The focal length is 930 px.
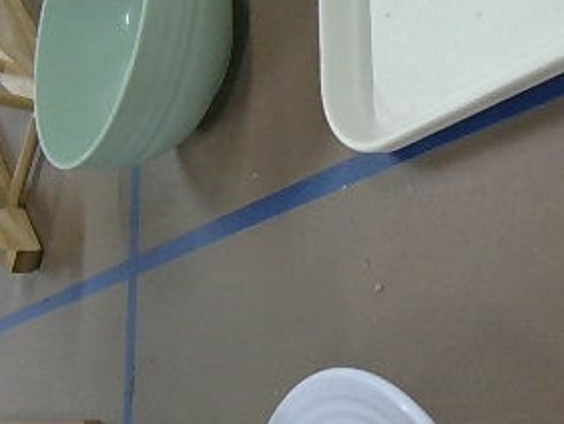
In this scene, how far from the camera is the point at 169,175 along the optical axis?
472 millimetres

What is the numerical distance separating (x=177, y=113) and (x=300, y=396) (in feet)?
0.560

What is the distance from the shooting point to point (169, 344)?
44.7cm

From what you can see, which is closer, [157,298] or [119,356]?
[157,298]

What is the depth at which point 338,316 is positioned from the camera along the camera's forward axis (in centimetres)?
33.4

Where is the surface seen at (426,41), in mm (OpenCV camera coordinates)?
(48, -56, 309)

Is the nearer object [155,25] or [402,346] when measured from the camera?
[402,346]

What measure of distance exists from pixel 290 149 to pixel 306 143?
1.2 cm

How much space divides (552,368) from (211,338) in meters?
0.200

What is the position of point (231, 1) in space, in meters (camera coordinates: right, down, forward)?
(-0.022, -0.096, 0.440)

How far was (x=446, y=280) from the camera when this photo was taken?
11.28 inches

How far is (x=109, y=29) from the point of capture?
1.585 ft

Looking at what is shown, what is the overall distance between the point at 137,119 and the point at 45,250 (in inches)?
9.70

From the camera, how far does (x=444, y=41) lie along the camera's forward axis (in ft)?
0.986

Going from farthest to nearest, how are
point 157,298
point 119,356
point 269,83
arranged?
point 119,356, point 157,298, point 269,83

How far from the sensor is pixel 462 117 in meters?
0.281

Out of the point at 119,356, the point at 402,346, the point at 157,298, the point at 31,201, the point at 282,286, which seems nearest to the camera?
the point at 402,346

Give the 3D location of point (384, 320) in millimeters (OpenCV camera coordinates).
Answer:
(34, 37, 311)

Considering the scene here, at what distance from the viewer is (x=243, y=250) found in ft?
1.310

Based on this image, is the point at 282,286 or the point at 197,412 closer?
the point at 282,286

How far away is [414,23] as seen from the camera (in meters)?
0.316

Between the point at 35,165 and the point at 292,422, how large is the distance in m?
0.421
